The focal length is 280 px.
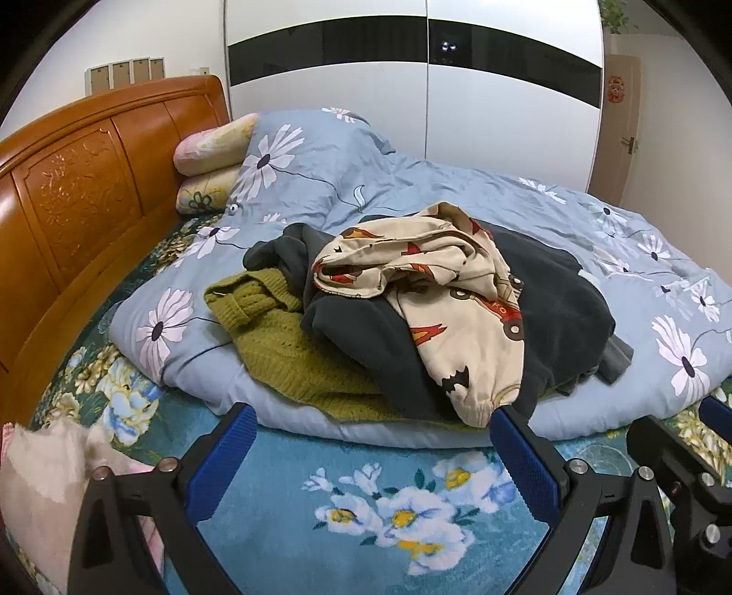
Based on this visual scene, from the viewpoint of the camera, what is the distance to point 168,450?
0.952ft

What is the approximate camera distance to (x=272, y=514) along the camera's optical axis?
246 mm

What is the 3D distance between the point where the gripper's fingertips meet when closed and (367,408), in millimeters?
170

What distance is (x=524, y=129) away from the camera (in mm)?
1074

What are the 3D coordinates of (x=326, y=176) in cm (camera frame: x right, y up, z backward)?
(-10.9, 35.1, -61.2)

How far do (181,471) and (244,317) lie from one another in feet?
0.915

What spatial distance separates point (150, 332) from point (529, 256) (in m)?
0.568

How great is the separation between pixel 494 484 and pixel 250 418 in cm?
28.9

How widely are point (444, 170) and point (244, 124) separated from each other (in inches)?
31.20

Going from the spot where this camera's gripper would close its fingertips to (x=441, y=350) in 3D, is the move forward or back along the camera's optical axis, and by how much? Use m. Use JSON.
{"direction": "forward", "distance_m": 0.126}

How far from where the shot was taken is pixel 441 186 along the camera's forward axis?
30.42 inches

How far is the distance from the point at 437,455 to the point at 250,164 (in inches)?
31.05

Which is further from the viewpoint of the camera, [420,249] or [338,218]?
[338,218]

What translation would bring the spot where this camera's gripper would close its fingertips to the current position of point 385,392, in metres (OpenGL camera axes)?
(0.013, -0.033, -0.134)

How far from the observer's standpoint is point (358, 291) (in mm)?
283

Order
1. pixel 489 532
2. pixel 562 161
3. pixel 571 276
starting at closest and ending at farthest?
1. pixel 489 532
2. pixel 571 276
3. pixel 562 161

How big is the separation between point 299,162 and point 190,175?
0.519 m

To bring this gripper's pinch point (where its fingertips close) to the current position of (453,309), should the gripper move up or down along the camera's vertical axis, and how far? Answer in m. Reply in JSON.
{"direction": "up", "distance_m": 0.047}

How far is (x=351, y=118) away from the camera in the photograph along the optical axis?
76.1 centimetres

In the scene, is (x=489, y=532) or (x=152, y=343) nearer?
(x=489, y=532)

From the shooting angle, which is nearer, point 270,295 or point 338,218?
point 270,295

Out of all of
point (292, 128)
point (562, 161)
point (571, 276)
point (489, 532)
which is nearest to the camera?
point (489, 532)

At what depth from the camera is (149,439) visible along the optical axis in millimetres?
297

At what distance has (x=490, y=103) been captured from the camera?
101.7 centimetres

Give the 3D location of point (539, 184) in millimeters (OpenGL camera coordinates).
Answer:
(716, 587, -940)

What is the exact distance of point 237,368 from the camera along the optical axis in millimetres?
325

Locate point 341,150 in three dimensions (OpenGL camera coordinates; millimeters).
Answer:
(-83, 460, -652)
